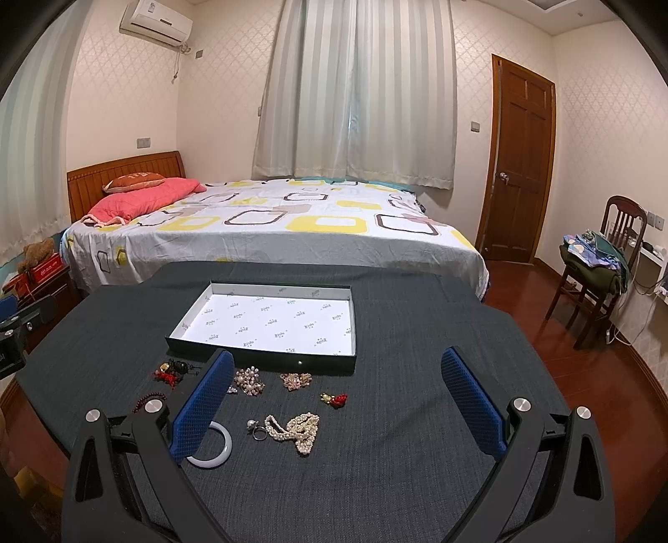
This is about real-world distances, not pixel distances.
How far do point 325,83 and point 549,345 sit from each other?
2.441 m

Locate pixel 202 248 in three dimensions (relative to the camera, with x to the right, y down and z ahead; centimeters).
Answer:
(-45.9, -10.8, 78.0)

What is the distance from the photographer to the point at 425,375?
1.228 feet

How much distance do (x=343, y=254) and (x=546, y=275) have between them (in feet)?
8.174

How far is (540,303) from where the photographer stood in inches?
60.14

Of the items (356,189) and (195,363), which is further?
(356,189)

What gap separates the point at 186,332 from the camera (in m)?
0.430

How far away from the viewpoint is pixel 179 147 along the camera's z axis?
191.3 cm

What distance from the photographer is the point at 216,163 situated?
2.012 m

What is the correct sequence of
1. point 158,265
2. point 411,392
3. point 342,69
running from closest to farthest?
point 411,392 < point 158,265 < point 342,69

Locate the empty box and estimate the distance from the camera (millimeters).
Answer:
(272, 321), 482 millimeters

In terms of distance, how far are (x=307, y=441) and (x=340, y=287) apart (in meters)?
0.339

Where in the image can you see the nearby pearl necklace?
(299, 430)

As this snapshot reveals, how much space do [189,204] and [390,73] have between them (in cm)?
177.4

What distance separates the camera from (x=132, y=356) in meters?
0.350

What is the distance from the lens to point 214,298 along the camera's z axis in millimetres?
544

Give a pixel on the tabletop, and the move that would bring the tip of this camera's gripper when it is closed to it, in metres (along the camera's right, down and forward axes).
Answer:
[397, 480], offset (0.068, 0.193, 0.093)

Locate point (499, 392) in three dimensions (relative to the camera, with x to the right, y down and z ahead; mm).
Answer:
(57, 39, 71)

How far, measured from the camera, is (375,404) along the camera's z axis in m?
0.327

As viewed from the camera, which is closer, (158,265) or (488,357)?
(488,357)
